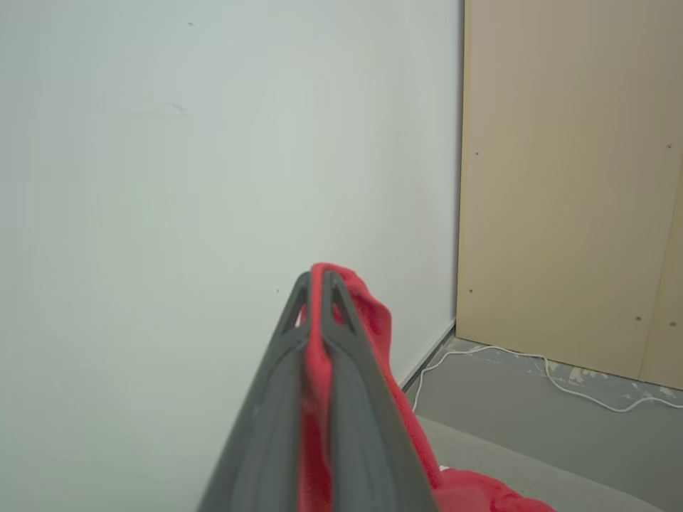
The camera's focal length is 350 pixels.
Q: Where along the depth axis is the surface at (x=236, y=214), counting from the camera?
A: 516 millimeters
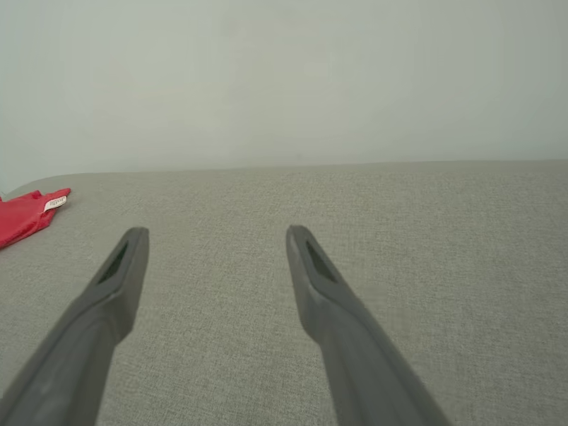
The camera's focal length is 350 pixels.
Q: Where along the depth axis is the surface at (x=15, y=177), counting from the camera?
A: 800 millimeters
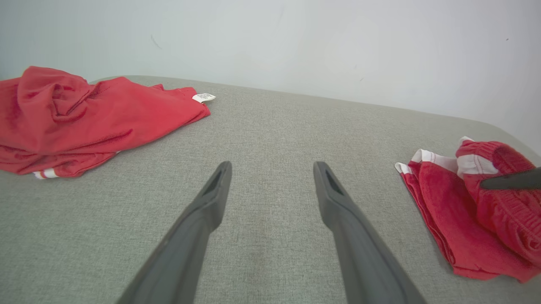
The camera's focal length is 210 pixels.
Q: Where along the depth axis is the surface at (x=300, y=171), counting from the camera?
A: 253 millimeters
